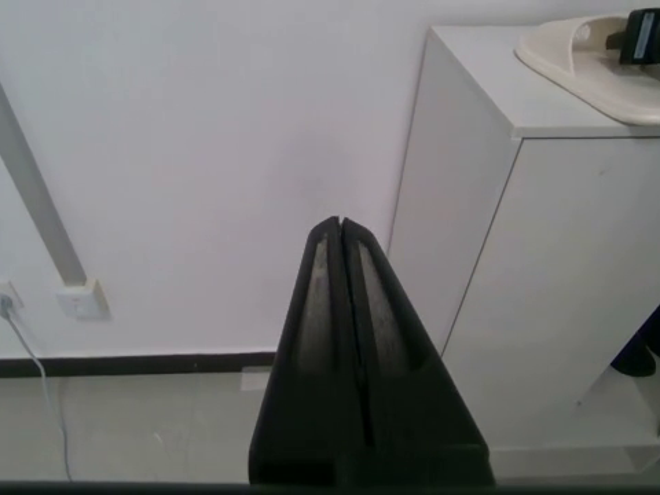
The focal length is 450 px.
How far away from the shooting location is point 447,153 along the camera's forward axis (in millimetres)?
554

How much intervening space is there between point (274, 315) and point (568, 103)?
2.318 ft

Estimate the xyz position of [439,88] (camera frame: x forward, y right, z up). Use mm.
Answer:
(572, 135, 198)

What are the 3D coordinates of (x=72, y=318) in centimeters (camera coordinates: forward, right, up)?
(93.2, -55.5, -15.2)

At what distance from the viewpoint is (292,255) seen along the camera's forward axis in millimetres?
859

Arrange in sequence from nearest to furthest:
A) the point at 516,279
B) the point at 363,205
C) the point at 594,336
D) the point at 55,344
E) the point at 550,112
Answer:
1. the point at 550,112
2. the point at 516,279
3. the point at 594,336
4. the point at 363,205
5. the point at 55,344

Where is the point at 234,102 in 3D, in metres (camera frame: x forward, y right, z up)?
(0.654, -0.141, 0.212)

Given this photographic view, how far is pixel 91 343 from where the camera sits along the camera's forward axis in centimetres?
99.2

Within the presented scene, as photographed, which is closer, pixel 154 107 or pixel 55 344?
pixel 154 107

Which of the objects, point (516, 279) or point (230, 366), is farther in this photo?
point (230, 366)

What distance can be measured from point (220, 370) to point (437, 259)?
2.269 ft

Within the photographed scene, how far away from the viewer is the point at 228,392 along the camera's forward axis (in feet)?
3.482

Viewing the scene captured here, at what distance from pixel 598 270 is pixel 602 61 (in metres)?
0.222

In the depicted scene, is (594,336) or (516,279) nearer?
(516,279)

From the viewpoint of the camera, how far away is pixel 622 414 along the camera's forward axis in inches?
37.38

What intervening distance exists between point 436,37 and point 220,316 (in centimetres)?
68.5

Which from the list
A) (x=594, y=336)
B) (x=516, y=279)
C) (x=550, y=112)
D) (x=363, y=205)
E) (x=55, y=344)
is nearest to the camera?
(x=550, y=112)

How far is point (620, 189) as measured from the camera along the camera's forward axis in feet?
1.429

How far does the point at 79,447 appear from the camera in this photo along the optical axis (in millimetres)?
951

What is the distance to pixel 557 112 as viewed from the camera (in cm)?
41.1

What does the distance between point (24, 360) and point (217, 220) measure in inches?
25.48

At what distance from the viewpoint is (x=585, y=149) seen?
0.401 m

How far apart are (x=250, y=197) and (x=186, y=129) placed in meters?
0.156
